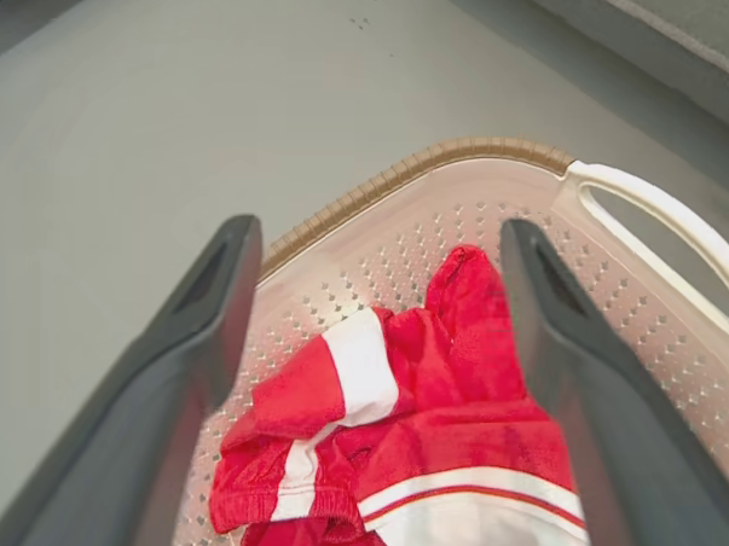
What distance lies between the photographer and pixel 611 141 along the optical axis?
1.498 feet

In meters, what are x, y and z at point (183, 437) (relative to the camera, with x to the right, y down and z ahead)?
(-0.022, 0.020, 0.076)

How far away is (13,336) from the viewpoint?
466 millimetres

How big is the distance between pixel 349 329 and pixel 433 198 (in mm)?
95

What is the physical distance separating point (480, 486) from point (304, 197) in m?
0.257

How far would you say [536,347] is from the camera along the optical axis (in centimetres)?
9.0

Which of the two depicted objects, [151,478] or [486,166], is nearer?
[151,478]

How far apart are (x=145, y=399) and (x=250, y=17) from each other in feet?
1.836

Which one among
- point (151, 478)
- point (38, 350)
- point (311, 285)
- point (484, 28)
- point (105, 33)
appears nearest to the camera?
point (151, 478)

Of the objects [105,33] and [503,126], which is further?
[105,33]

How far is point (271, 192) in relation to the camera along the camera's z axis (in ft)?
1.578

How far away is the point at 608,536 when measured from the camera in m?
0.070

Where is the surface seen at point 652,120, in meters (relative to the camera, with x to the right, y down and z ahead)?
(0.228, -0.121, 0.458)

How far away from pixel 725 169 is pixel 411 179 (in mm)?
281

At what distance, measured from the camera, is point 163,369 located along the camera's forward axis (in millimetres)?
75

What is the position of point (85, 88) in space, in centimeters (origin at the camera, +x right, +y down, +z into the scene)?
(-26.8, -17.7, 55.1)

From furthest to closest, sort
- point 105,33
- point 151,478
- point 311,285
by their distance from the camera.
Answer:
1. point 105,33
2. point 311,285
3. point 151,478

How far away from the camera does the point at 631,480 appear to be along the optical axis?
6.6 centimetres

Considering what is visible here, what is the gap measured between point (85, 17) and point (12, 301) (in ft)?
1.022

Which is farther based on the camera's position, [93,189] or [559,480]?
[93,189]

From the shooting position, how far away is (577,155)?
0.456 metres

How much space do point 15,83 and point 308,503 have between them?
50.1 centimetres

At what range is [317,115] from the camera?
19.79 inches
